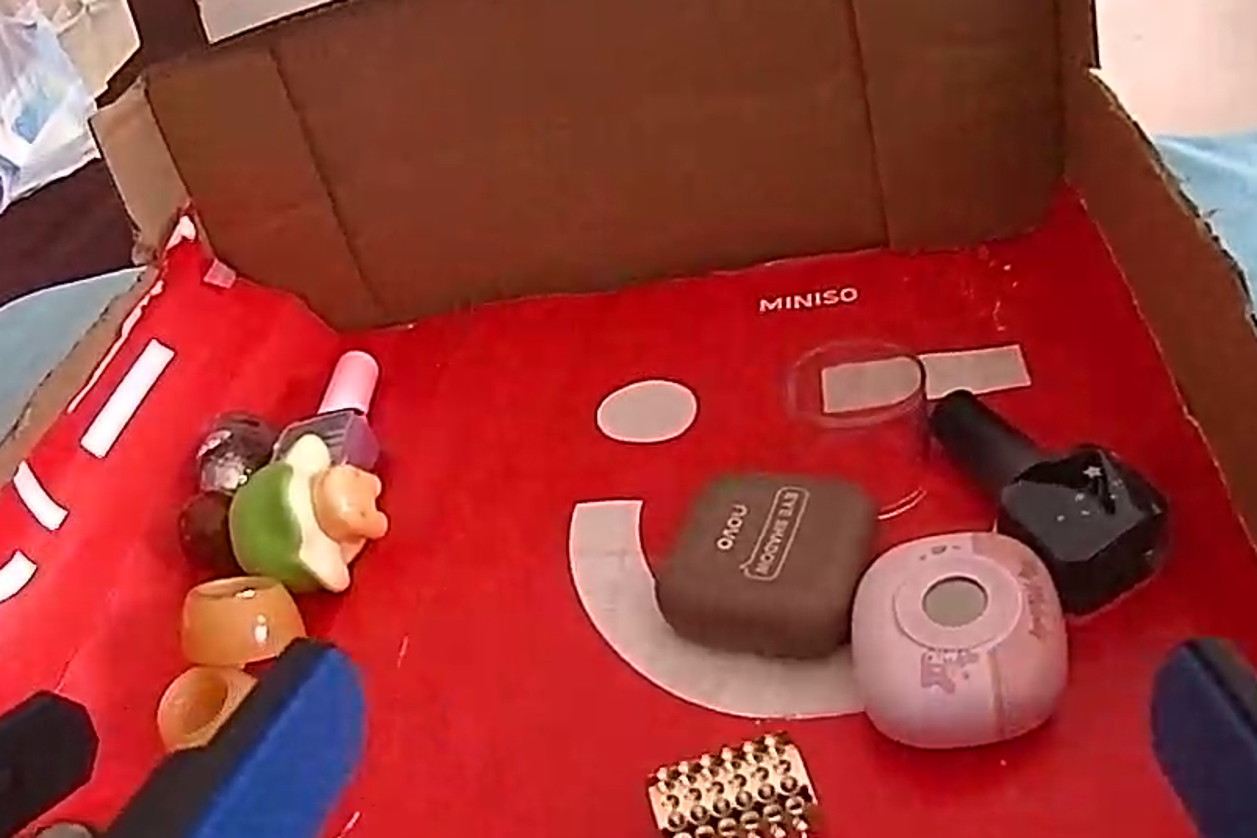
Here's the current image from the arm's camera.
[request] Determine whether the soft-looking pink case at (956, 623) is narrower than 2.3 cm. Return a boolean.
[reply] false
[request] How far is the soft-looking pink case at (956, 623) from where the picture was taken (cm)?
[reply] 19.1 cm
